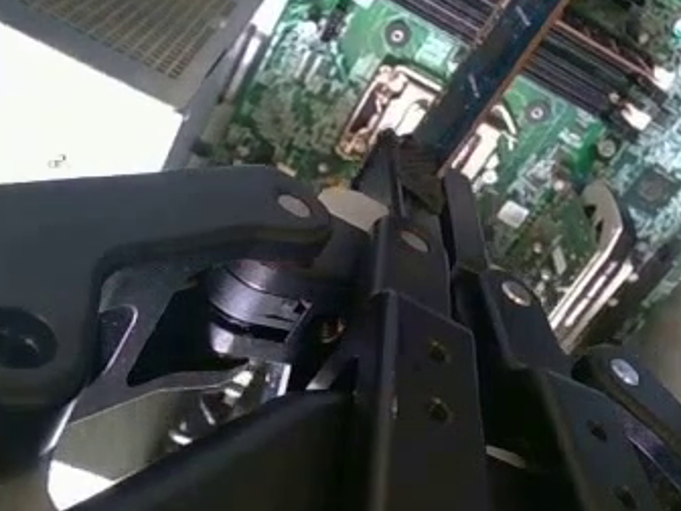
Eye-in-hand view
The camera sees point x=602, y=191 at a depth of 351 mm.
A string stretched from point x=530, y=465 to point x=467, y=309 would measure 34 mm.
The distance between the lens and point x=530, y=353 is 108 mm.
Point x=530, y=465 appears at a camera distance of 90 mm.
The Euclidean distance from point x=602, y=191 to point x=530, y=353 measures 263 mm.
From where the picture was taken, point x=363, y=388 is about 86 mm away.
